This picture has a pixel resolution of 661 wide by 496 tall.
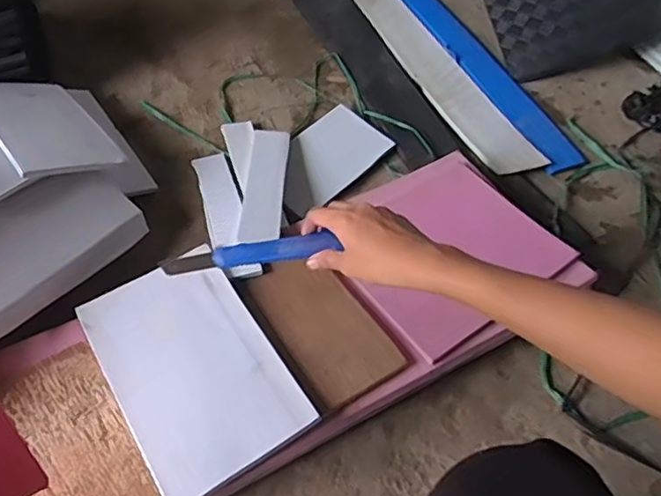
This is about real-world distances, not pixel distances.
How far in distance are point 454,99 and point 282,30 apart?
1.197ft

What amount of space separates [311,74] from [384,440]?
65.7cm

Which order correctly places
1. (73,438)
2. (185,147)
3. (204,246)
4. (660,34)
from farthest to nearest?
(660,34)
(185,147)
(204,246)
(73,438)

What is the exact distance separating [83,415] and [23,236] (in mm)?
242

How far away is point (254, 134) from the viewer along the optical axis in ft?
3.186

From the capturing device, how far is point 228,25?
46.37 inches

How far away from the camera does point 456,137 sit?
3.458 ft

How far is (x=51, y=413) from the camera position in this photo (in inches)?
25.51

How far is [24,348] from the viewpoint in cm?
69.2

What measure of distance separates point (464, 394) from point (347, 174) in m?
0.368

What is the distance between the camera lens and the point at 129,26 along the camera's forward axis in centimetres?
118.9

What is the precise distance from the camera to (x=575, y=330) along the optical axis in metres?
0.405

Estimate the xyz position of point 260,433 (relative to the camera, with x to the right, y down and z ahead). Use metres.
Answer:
(-0.080, 0.198, 0.660)

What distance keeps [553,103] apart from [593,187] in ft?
0.678

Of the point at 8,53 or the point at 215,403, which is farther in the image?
the point at 8,53

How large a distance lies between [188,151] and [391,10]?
54.7cm

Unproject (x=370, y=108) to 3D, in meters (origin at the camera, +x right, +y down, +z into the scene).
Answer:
(0.067, -0.250, 1.050)

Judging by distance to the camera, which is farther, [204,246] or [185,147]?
[185,147]

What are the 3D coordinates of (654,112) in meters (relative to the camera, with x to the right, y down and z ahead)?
(0.555, -0.243, 1.103)

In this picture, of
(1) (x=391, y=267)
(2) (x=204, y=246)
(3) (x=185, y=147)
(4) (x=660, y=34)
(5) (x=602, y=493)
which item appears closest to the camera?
(5) (x=602, y=493)

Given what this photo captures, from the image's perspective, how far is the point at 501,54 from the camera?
1.166 metres

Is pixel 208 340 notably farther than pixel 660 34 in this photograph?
No

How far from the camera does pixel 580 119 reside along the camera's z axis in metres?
1.124
